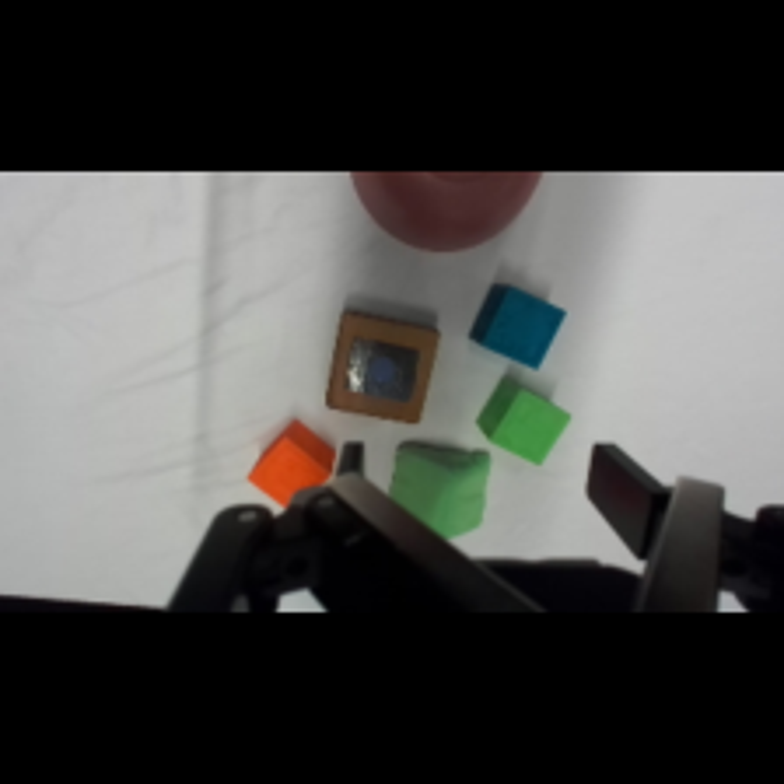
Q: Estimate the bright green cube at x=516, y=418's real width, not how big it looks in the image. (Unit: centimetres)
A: 7.0 cm
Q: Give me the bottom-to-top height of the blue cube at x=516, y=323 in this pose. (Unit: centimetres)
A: 4.3 cm
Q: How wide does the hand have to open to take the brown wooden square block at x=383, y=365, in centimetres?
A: 8.4 cm
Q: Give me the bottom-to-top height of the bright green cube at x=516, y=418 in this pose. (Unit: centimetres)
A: 5.2 cm
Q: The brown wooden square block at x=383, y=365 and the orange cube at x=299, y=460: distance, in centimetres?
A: 11.4 cm
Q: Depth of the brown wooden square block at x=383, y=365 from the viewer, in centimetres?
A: 37.5 cm
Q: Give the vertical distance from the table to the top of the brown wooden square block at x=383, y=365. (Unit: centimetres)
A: 3.8 cm
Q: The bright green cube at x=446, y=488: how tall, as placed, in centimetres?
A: 4.2 cm
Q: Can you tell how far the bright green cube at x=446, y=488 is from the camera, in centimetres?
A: 40.3 cm
